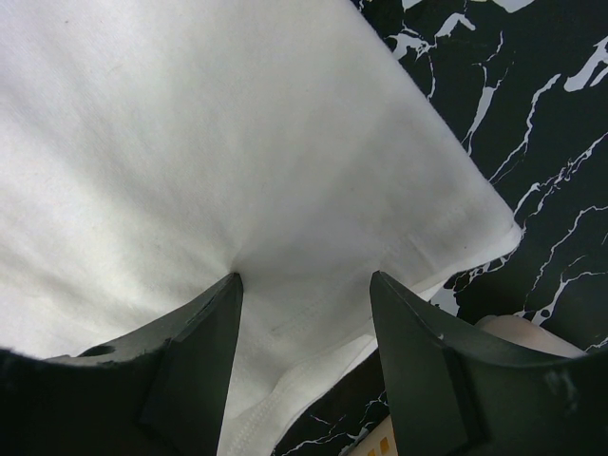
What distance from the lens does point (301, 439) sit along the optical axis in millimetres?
213

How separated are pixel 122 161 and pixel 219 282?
2.00 inches

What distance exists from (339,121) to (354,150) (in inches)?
0.47

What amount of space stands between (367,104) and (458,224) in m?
0.061

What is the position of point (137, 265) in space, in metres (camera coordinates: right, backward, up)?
(-0.064, -0.138, -0.012)

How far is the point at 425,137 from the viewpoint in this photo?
0.431 feet

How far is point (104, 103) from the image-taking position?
0.364ft

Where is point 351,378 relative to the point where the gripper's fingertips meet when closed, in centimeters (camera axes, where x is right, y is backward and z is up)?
(2.5, -4.7, -5.8)

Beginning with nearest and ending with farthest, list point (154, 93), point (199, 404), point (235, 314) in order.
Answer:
point (199, 404) → point (154, 93) → point (235, 314)

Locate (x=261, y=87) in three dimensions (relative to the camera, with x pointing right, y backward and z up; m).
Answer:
(-0.015, -0.118, 0.046)

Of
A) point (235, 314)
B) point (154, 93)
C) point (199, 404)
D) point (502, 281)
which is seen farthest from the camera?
point (502, 281)

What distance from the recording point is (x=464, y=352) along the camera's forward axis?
6.9 centimetres

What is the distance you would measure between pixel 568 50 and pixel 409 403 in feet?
0.444

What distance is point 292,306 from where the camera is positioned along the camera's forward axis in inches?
6.16

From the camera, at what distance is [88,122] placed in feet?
0.368

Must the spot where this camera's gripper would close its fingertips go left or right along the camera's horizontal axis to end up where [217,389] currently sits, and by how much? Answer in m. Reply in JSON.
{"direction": "left", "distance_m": 0.025}

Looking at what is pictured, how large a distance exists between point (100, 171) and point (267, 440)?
154 millimetres

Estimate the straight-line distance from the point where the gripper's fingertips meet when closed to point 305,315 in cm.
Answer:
1.9

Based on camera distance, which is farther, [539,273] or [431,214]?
[539,273]

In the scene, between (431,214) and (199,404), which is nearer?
(199,404)

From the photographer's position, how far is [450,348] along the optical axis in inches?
2.87

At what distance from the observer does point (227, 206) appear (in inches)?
5.25

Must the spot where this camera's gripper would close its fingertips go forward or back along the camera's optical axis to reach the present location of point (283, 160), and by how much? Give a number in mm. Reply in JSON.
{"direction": "back", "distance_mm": 20}

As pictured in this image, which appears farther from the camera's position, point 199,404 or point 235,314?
point 235,314

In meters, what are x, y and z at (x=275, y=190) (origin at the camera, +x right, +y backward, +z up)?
(-0.011, -0.133, 0.015)

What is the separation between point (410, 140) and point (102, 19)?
0.101m

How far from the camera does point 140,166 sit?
4.79 inches
